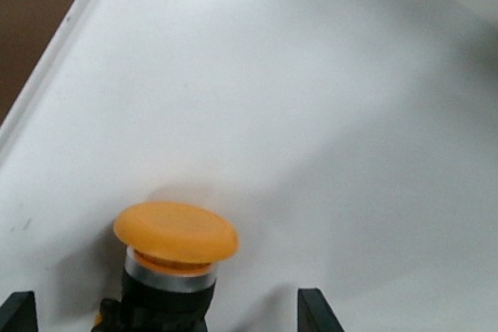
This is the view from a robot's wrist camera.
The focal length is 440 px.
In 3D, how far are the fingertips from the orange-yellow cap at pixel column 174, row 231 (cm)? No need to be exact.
4
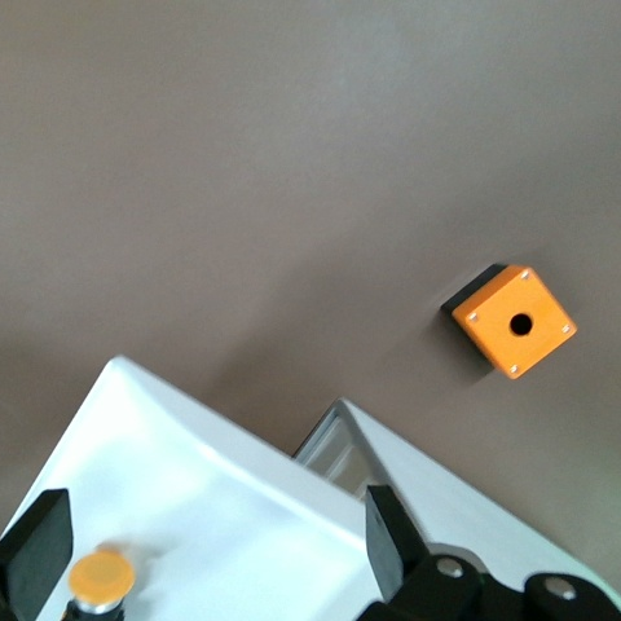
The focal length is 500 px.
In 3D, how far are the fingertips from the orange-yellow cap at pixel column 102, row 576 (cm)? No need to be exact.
18
